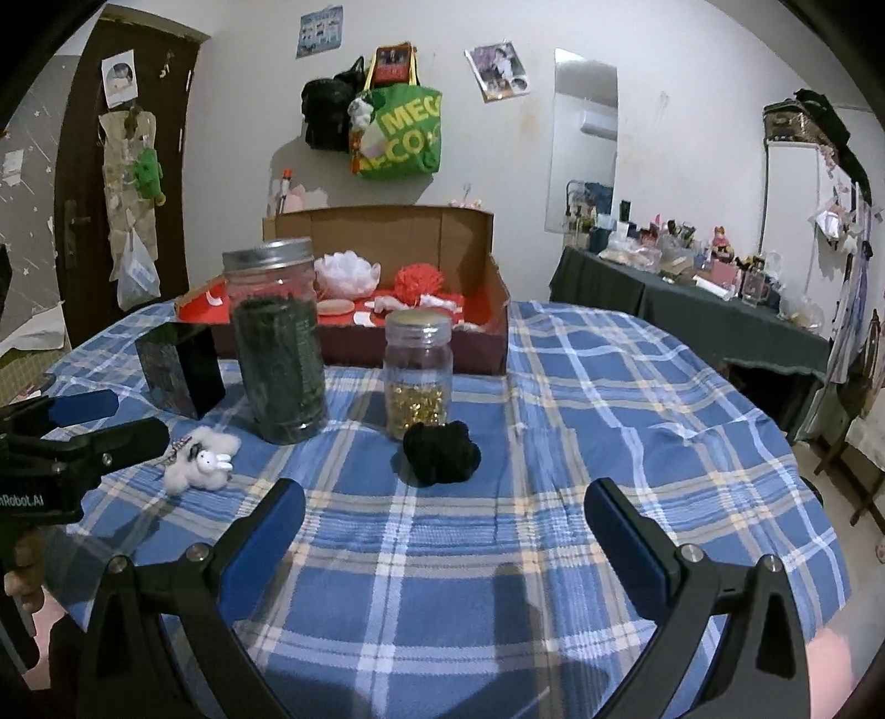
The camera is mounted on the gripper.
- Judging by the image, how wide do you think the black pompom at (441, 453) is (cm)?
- ~4 centimetres
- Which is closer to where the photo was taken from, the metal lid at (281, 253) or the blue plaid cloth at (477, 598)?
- the blue plaid cloth
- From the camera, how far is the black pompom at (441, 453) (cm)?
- ~18 centimetres
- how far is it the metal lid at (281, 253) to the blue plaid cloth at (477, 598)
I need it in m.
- ~0.19 metres
